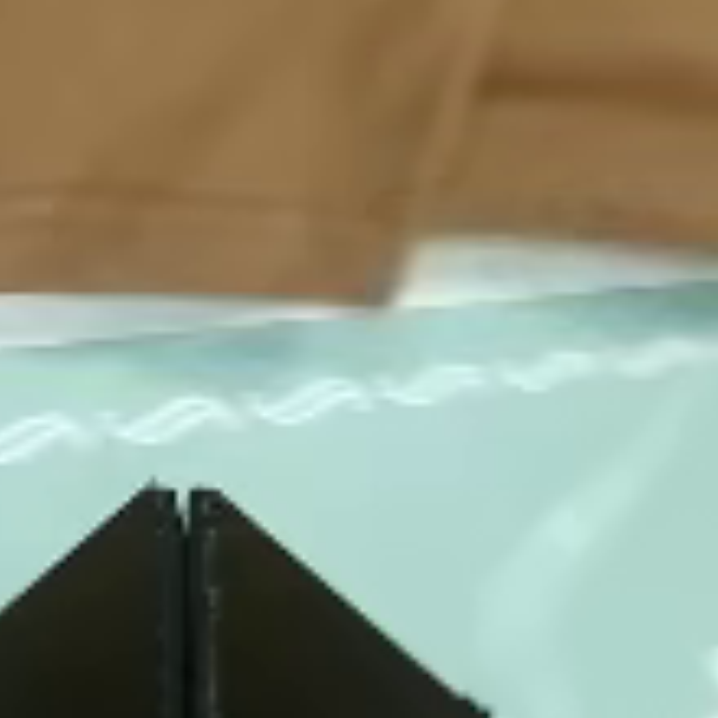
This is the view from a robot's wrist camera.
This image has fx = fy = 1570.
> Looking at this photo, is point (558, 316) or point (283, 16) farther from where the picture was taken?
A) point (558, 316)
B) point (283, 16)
A
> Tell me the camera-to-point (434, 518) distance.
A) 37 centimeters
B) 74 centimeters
A
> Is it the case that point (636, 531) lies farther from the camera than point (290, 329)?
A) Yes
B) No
A
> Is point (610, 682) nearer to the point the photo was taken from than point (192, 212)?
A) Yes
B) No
B
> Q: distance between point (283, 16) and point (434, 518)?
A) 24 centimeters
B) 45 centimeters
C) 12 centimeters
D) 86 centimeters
C
